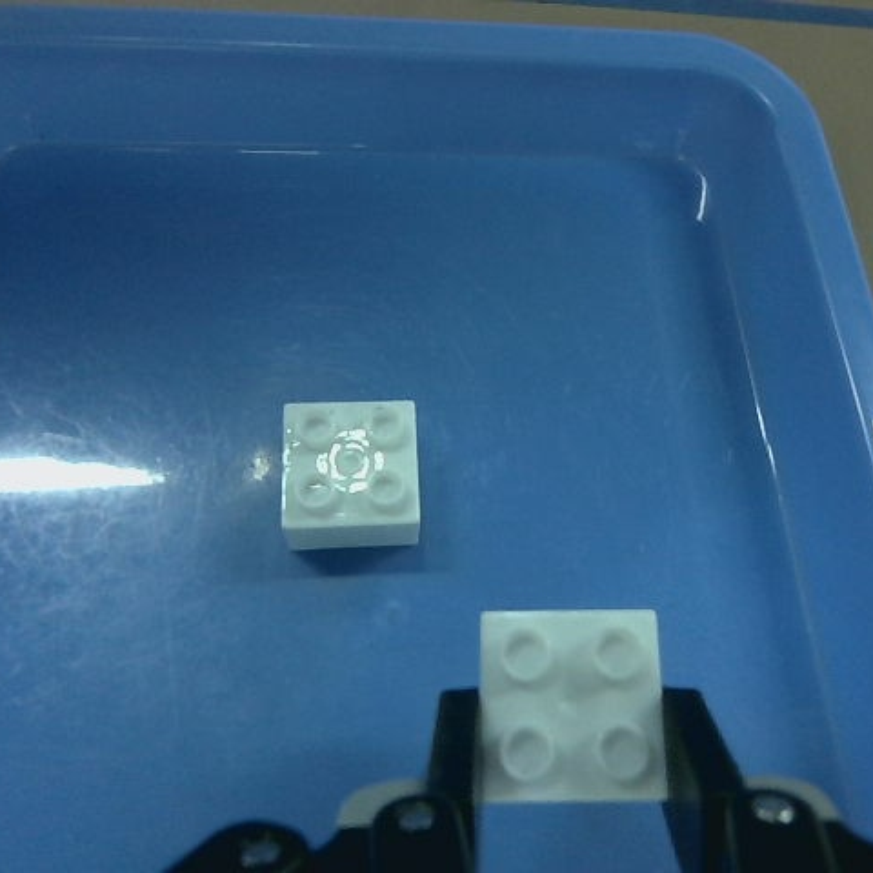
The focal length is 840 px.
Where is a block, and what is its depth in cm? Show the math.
Location: (348, 453)
Edges: (348, 402), (351, 545)
Apparent size = √((351 − 348)² + (545 − 402)²) = 143 px
Physical size ≈ 3.5 cm
Distance = focal length × physical size ÷ apparent size = 840 × 3.5 ÷ 143 = 20.6 cm
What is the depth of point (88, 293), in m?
0.23
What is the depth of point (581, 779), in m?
0.14
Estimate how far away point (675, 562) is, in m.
0.22
